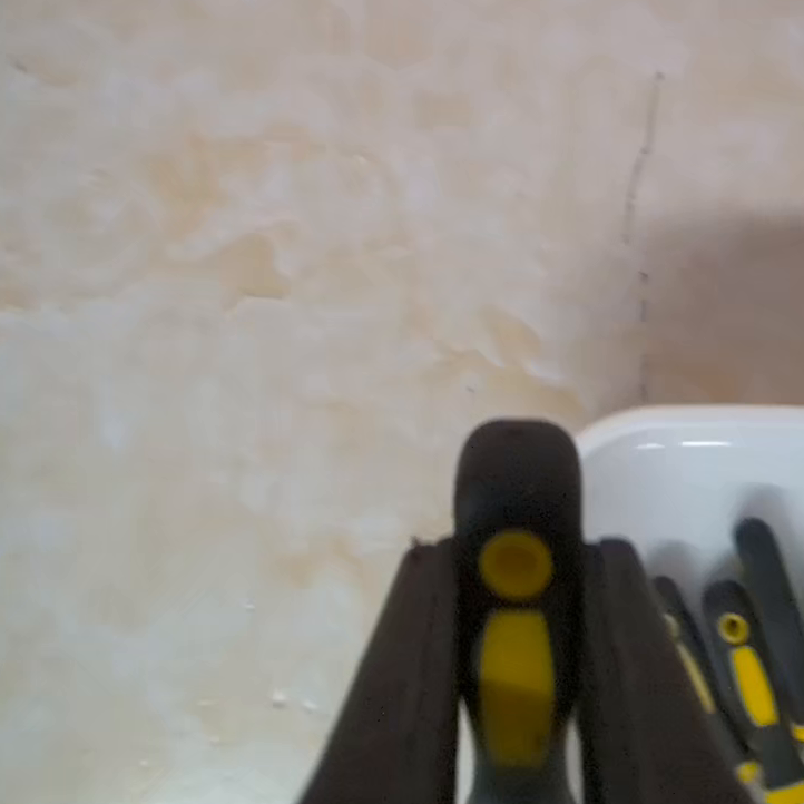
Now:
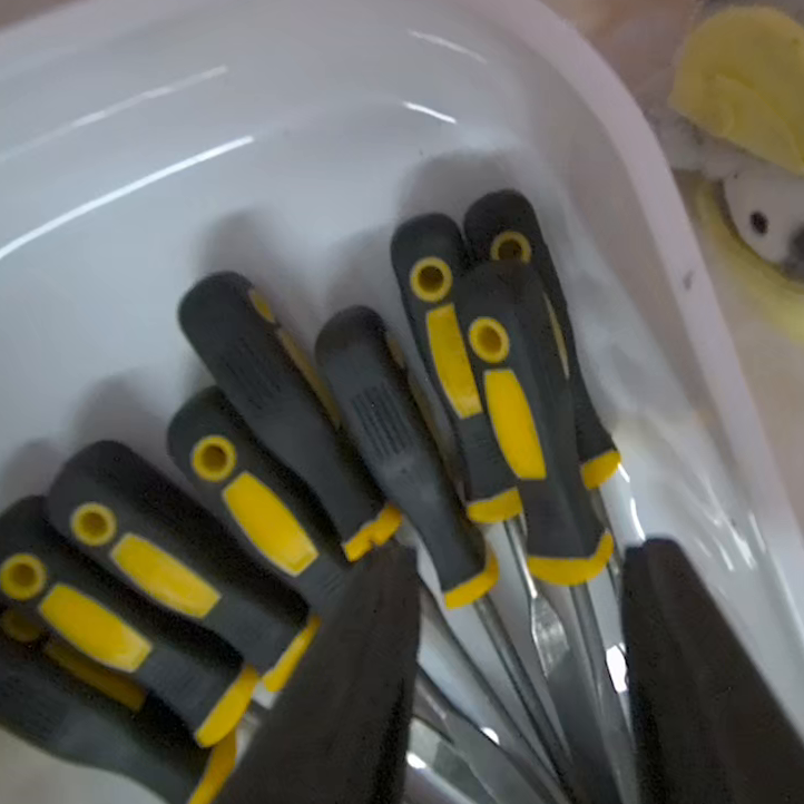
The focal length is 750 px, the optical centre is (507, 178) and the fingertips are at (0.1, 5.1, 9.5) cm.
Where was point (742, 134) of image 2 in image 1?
out of view
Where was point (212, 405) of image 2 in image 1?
[736, 594]
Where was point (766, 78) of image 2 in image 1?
out of view
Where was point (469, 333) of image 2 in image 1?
out of view
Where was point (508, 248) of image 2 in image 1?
out of view
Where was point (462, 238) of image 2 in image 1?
out of view
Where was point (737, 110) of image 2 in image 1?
out of view
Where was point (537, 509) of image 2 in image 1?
out of view
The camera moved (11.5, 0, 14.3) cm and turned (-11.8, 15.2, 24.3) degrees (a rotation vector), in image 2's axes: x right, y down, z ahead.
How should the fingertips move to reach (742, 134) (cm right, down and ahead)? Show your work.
Same point in image 1: out of view, so can't triangulate
Estimated depth ≈ 13.5 cm
Right of the camera = (x - centre x) × depth / focal length = (742 - 507) × 13.5 / 750 = 4.2 cm
Down from the camera = (y - centre y) × depth / focal length = (134 - 178) × 13.5 / 750 = -0.8 cm
Offset = (right, down, depth) - fingertips = (4.2, -0.8, 13.5) - (0.1, 5.1, 9.5) = (4.1, -5.9, 4.0) cm
Would the fingertips close on that exact spot? no
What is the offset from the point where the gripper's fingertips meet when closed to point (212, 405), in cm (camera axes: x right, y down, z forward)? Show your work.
Same point in image 1: (736, 594)
Lens distortion: small
Corrected for the turn = (736, 594) rotated by (11.8, -15.2, -24.3) degrees = (626, 323)
Shift in x = 626 - 212 = 414 px
Pixels from centre = 626 - 507 = 119 px
Depth = (focal length × move right - pixels from centre × move ahead) / shift = (750 × 11.5 - 119 × 14.3) / 414 = (8625 - 1701.7) / 414 = 6923.3 / 414 = 16.7 cm
Right of the camera ≈ -6.6 cm
Down from the camera ≈ 4.7 cm
Offset = (right, down, depth) - fingertips = (-6.6, 4.7, 16.7) - (0.1, 5.1, 9.5) = (-6.7, -0.4, 7.2) cm
Would the fingertips close on that exact spot? no
